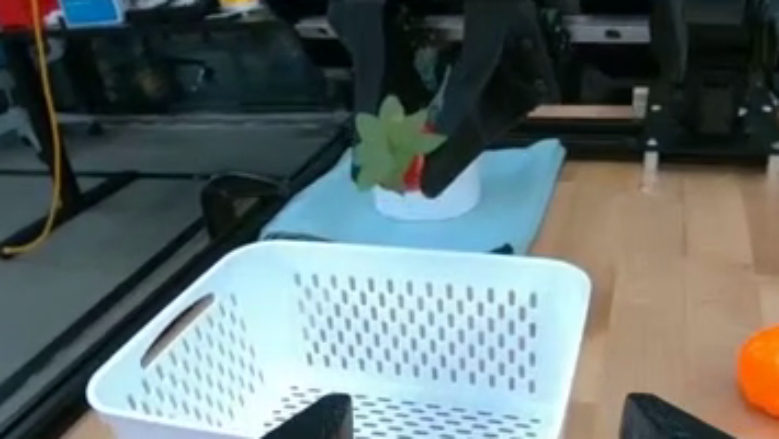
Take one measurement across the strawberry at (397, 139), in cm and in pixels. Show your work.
Actual size: about 3.6 cm
Edges: (395, 192), (400, 102)
Size in the image = sqrt((400 - 395)^2 + (192 - 102)^2) = 90 px
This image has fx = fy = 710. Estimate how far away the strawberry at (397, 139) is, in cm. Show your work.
Depth = focal length * actual size / size in the image = 710 * 3.6 / 90 = 28.4 cm
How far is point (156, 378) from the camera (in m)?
0.331
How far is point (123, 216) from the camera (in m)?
2.799
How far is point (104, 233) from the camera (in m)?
2.669
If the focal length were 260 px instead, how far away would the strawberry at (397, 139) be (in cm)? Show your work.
Depth = focal length * actual size / size in the image = 260 * 3.6 / 90 = 10.4 cm
